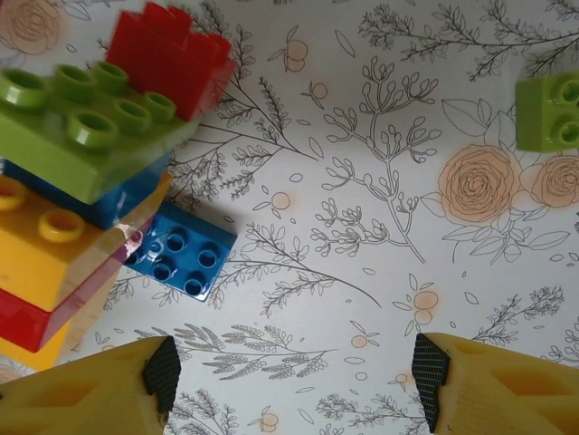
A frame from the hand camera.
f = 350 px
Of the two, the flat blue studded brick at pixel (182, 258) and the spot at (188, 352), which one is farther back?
the spot at (188, 352)
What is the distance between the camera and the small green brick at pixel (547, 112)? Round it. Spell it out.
fifteen centimetres
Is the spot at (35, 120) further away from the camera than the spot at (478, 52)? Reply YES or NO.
NO
